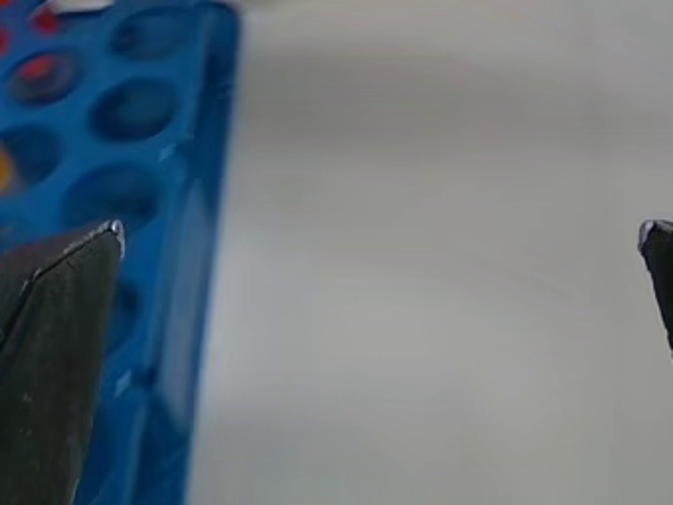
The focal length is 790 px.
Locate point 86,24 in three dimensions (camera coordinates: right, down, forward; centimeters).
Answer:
(-8.1, -7.4, 24.9)

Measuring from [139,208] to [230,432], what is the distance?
0.215ft

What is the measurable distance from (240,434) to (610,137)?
0.155m

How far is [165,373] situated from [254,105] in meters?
0.128

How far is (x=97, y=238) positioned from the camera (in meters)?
0.091

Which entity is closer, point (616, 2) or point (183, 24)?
point (183, 24)

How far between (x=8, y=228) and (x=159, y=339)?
0.053 metres

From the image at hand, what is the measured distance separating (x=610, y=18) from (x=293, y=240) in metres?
0.155

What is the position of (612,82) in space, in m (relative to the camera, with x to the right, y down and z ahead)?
(0.098, -0.061, 0.278)

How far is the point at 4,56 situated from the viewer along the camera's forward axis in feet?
0.793

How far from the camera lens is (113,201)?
21.6 centimetres

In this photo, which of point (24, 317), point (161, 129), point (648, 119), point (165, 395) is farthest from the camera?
point (648, 119)

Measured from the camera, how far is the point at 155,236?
0.195m

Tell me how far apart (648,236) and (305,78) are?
8.15 inches

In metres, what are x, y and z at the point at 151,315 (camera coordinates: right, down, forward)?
(-0.043, 0.015, 0.182)

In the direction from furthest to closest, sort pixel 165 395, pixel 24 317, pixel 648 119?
pixel 648 119, pixel 165 395, pixel 24 317

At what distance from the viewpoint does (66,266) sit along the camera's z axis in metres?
0.082

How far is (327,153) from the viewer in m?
0.269

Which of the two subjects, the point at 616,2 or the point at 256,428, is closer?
the point at 256,428

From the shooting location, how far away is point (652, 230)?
100 millimetres

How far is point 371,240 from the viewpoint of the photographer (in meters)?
0.245

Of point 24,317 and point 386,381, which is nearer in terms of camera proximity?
point 24,317

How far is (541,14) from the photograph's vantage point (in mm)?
302
